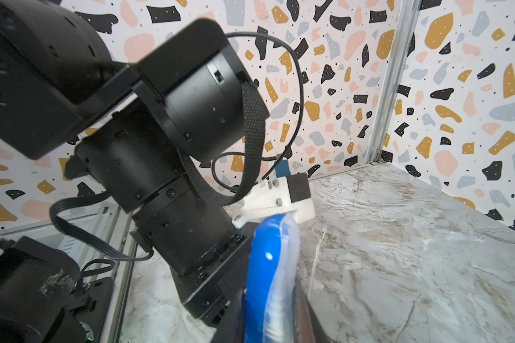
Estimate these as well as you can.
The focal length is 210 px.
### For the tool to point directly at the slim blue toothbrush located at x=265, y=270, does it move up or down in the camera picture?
up

